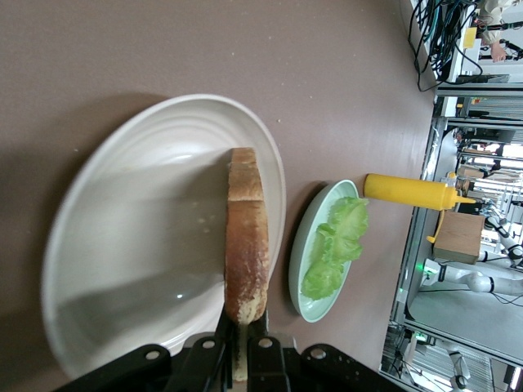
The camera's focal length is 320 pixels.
**Question:** in camera coordinates (x right, y down, z forward), what is the position of the bread? use inches.
**Answer:** (-0.3, 0.5, 5.1)

